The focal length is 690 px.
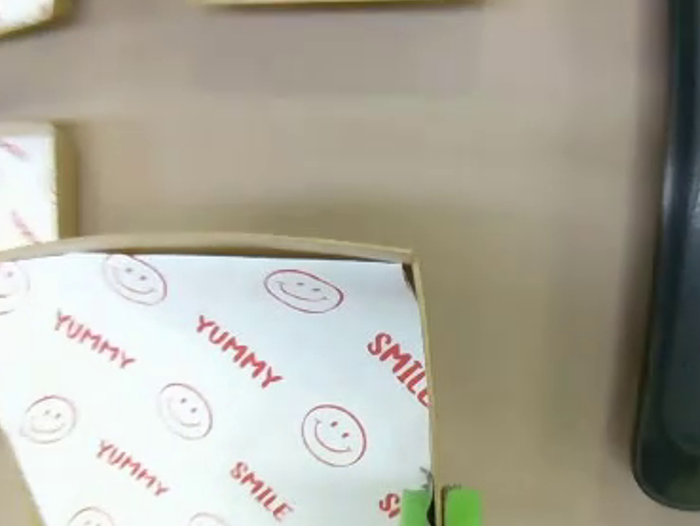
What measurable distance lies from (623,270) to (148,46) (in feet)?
0.797

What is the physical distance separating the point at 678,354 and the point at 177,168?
0.245 meters

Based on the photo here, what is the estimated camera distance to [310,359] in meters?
0.148

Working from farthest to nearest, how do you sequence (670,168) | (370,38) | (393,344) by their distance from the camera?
(370,38) → (670,168) → (393,344)

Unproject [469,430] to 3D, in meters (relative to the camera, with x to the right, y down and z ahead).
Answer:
(0.055, 0.077, 0.309)

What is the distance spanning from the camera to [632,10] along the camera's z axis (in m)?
0.267

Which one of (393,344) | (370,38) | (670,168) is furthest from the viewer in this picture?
(370,38)

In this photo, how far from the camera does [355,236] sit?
30.7cm

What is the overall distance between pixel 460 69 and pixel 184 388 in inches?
7.52

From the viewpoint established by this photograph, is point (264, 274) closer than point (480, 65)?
Yes

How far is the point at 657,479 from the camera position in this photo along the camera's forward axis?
0.881ft

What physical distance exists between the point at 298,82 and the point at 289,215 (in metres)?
0.060

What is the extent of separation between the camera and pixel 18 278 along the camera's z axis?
0.514ft

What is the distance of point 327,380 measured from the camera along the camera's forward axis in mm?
149

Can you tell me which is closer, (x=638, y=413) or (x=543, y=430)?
(x=638, y=413)

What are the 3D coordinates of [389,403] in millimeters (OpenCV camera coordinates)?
(8, 30, 147)

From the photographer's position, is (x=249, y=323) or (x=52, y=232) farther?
(x=52, y=232)

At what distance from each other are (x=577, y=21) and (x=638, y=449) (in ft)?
0.610

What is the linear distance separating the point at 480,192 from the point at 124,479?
7.49 inches

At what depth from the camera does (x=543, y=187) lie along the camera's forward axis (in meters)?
0.287

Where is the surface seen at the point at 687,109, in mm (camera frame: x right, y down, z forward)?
(139, -68, 261)

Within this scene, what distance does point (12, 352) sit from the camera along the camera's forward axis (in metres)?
0.163

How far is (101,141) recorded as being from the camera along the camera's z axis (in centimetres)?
32.6
